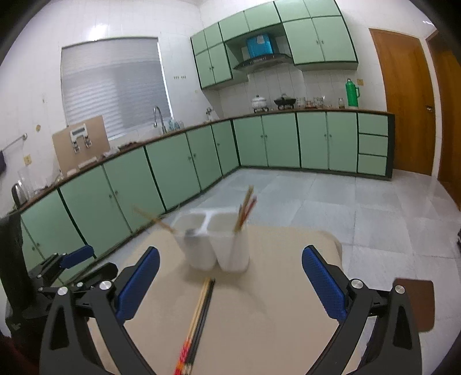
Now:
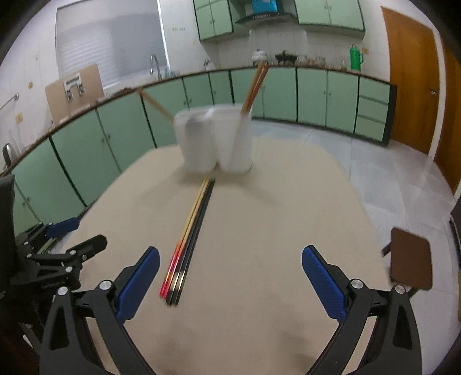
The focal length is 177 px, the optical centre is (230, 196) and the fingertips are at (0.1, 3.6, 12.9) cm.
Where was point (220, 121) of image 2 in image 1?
[216, 238]
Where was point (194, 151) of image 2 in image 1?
[194, 255]
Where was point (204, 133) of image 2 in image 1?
[202, 244]
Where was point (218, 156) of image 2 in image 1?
[217, 259]
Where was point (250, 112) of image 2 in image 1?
[243, 226]
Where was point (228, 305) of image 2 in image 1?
out of view
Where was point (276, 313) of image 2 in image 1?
out of view
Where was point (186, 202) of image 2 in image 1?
[191, 303]
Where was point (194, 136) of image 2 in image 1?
[193, 246]
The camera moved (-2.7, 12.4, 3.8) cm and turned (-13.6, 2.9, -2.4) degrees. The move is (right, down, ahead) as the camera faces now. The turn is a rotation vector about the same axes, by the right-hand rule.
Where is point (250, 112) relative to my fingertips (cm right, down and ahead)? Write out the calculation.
In image 1: (243, 226)
Lens distortion: too large to triangulate
Depth by eye ≈ 27.6 cm
Right of the camera ≈ 3.5 cm
Down from the camera ≈ -14.3 cm
Offset = (right, down, depth) − fingertips = (3.5, -14.3, 27.6) − (0.1, 3.6, 12.9) = (3.4, -17.9, 14.7) cm
Between the fingers? no
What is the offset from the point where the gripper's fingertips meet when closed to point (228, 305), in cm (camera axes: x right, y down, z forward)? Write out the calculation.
In image 1: out of view, so can't triangulate
Depth by eye ≈ 16.4 cm
Right of the camera ≈ -0.2 cm
Down from the camera ≈ 11.6 cm
Offset = (right, down, depth) − fingertips = (-0.2, 11.6, 16.4) − (0.1, 3.6, 12.9) = (-0.3, 8.0, 3.5) cm
Between the fingers? no
